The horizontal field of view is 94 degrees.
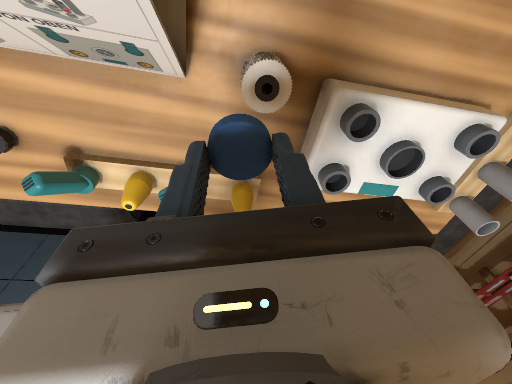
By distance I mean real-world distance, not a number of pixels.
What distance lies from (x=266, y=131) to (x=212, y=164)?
4.2cm

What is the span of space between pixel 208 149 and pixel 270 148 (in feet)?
0.132

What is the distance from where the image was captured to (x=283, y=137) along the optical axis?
14.7cm

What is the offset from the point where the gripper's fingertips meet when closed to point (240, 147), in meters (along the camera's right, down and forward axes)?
(0.001, 0.000, -0.008)

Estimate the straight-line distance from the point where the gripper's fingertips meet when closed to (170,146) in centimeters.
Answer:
24.0

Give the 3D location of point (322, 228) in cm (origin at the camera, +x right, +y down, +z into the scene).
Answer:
(2.0, 1.1, 7.1)

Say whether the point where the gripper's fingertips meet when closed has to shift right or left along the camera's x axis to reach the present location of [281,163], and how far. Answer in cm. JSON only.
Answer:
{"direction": "right", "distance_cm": 2.4}

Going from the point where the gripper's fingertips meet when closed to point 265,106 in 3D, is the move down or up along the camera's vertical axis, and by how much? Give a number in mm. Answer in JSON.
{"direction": "up", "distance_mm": 72}

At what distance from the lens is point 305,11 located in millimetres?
272

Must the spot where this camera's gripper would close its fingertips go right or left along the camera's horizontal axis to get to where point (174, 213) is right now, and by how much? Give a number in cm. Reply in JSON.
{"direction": "left", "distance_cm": 2.3}

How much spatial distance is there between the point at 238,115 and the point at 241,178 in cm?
4.3

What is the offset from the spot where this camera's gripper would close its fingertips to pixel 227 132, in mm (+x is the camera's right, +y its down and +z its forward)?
(-7, -8, -14)

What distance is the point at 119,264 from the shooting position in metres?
0.066

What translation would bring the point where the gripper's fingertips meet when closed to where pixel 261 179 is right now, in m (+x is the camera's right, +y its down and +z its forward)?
(0.020, 0.007, 0.252)

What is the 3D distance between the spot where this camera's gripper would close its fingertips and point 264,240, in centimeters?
10.2

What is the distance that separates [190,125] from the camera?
0.346 meters

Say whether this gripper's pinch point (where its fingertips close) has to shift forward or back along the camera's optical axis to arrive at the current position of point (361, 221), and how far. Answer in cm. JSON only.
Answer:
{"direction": "back", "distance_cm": 8.9}

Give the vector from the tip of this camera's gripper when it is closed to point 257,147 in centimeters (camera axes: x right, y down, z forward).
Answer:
(1.2, -0.1, -0.7)

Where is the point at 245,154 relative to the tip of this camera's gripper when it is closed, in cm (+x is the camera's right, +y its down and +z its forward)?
(0.4, 0.4, -0.4)

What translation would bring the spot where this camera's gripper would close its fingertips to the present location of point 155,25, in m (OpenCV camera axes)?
(-0.066, -0.099, 0.021)
